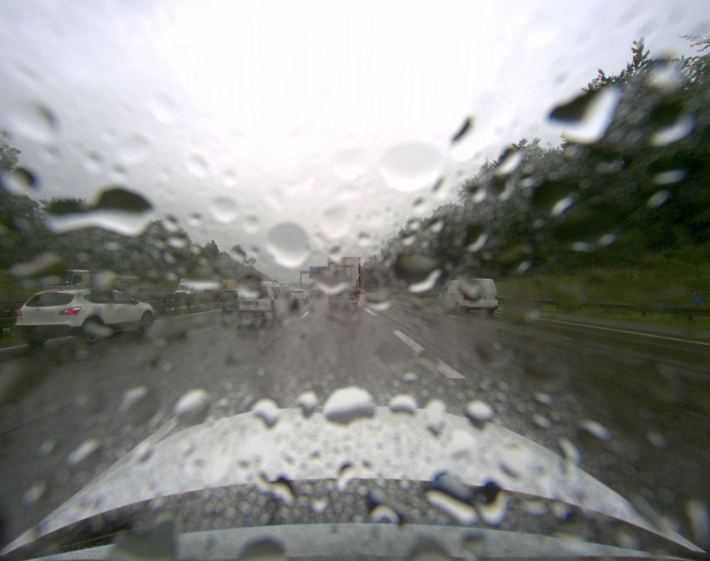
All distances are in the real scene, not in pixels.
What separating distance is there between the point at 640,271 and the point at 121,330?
26.1m

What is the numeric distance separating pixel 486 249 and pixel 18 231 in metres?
75.5

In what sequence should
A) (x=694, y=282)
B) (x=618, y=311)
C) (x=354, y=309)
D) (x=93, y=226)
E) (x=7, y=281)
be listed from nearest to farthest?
(x=694, y=282) < (x=618, y=311) < (x=354, y=309) < (x=7, y=281) < (x=93, y=226)

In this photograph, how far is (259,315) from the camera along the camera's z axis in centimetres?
1381

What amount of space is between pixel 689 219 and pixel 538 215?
527 inches

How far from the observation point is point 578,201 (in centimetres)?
2772

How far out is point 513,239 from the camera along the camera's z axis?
39593 mm

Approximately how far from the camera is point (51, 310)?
25.6 feet

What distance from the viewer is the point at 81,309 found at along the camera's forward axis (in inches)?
331

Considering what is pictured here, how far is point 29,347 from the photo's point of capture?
7.60 meters

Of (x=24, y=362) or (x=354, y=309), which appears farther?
(x=354, y=309)

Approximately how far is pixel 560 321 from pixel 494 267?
3791 centimetres

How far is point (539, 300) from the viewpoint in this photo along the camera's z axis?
23.6 metres

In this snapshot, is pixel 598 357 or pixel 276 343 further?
pixel 276 343

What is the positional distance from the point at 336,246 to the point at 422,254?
45849 millimetres

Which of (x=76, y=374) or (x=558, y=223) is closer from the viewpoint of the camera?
(x=76, y=374)

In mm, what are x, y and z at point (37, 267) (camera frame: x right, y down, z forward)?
(-51648, -2127, 48374)

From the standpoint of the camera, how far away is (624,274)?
796 inches

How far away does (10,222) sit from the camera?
44.3 metres

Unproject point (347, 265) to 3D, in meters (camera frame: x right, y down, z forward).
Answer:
(-0.67, -1.19, 25.12)

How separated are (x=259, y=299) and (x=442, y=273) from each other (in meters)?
59.8

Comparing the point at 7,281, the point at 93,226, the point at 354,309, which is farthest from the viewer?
the point at 93,226

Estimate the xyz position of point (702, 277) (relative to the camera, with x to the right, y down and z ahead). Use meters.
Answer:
(16.28, -0.11, 15.95)
